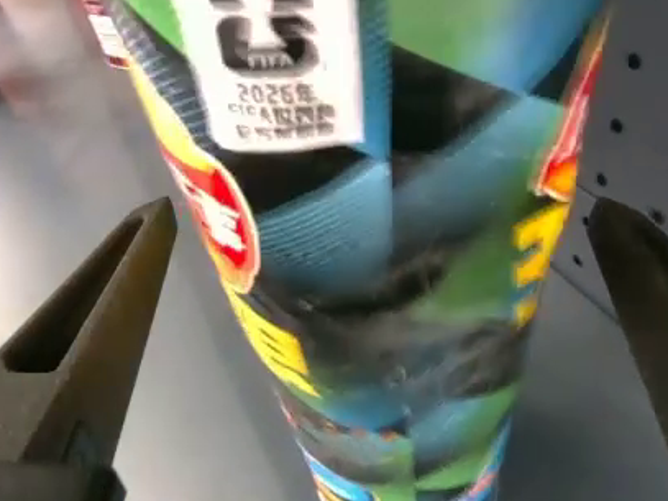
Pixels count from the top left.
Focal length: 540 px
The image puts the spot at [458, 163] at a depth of 64 mm.
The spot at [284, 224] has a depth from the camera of 67 mm.
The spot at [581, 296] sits 248 mm from the camera.
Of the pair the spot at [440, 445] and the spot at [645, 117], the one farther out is the spot at [645, 117].
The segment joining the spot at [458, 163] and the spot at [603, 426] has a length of 186 mm.
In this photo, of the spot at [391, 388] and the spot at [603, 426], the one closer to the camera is the spot at [391, 388].
